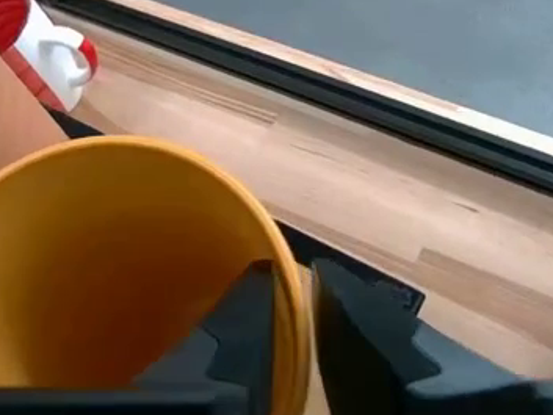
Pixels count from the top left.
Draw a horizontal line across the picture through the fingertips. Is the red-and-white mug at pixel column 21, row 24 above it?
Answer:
yes
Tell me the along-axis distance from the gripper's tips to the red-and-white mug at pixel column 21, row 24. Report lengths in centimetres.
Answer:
33.4
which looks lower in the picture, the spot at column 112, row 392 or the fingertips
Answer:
the spot at column 112, row 392
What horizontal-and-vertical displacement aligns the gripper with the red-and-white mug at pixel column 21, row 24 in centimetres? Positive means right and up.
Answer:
[-19.7, +4.0]
